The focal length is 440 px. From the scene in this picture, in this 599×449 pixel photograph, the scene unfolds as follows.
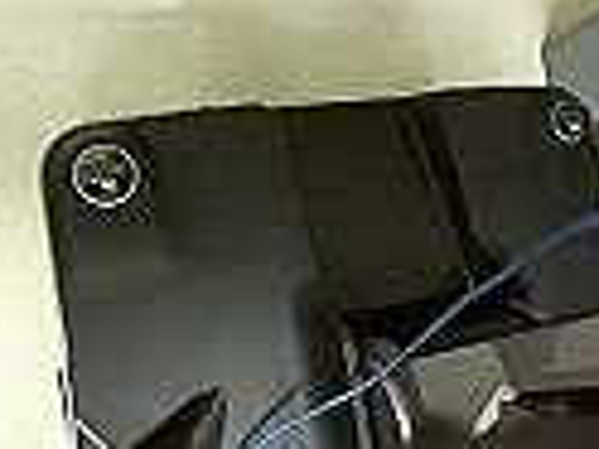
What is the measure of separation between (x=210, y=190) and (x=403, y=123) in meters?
0.26

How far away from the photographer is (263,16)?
0.74 meters

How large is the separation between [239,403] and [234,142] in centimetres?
23.5

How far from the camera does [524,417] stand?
0.26m

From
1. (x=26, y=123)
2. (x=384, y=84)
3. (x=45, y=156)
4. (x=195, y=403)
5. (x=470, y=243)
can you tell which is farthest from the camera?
(x=384, y=84)

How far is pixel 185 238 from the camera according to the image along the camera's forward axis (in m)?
0.39

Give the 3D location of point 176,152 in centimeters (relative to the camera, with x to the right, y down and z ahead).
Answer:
(-11.3, -6.7, 39.9)

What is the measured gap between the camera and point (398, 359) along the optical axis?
1.086ft

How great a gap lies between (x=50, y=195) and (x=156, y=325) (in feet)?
0.46

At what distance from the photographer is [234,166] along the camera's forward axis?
412 millimetres

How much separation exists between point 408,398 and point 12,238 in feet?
1.83

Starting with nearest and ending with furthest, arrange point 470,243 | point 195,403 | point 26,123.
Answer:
point 195,403, point 470,243, point 26,123

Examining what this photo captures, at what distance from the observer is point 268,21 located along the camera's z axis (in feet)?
2.44

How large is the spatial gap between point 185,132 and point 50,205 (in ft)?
0.43

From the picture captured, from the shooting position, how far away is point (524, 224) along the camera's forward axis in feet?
1.64

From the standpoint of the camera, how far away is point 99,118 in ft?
2.09

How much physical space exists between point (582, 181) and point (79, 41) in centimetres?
71.3

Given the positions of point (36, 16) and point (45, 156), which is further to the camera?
point (36, 16)

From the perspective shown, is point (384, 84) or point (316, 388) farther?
point (384, 84)

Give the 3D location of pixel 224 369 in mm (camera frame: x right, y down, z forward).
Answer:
(-64, 125, 375)

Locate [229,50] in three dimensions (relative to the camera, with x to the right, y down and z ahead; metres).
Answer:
(-0.115, -0.286, 0.714)

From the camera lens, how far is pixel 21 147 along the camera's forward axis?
605 millimetres

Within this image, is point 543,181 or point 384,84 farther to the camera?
point 384,84
